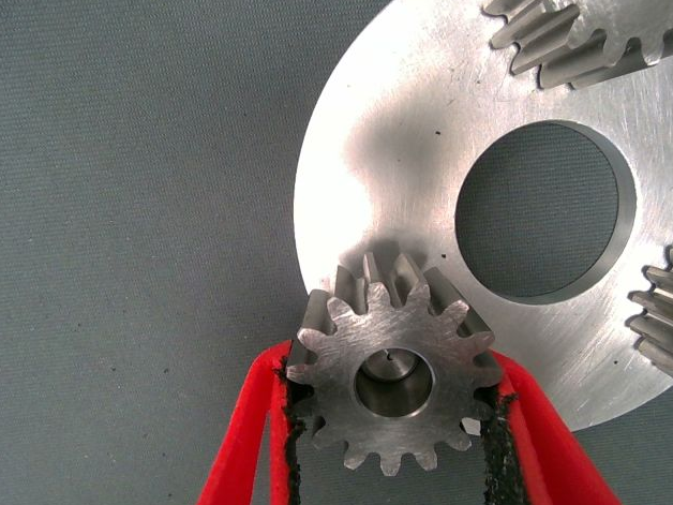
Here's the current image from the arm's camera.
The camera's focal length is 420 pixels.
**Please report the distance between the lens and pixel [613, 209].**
About 4.7 inches.

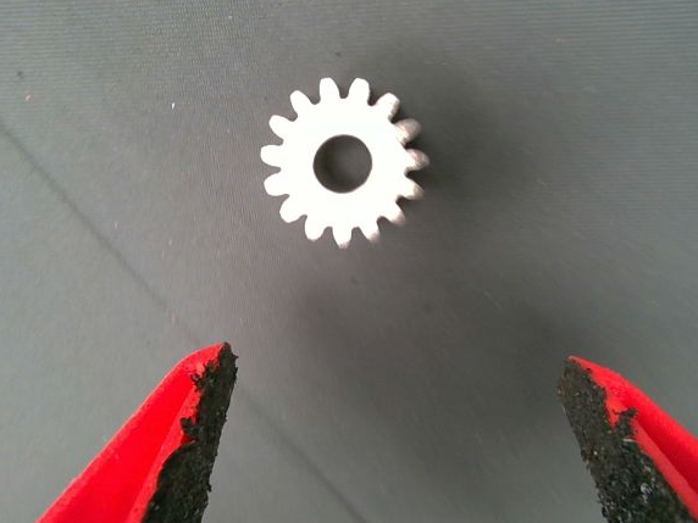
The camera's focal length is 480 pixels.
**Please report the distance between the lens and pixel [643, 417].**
About 2.9 inches.

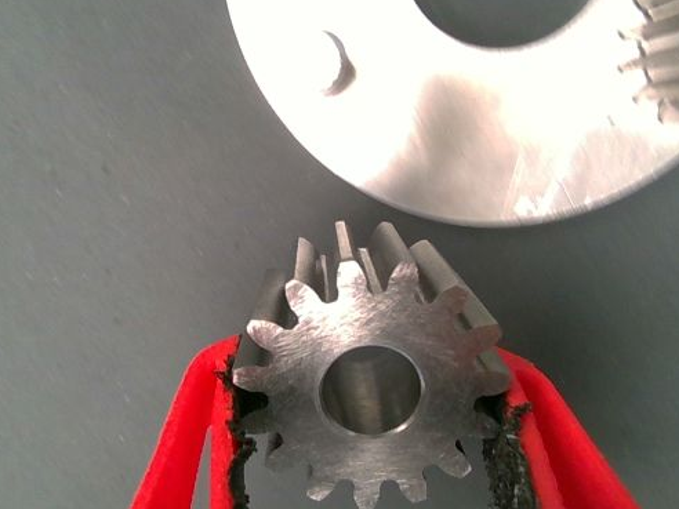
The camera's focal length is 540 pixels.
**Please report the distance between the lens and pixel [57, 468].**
About 6.8 inches.

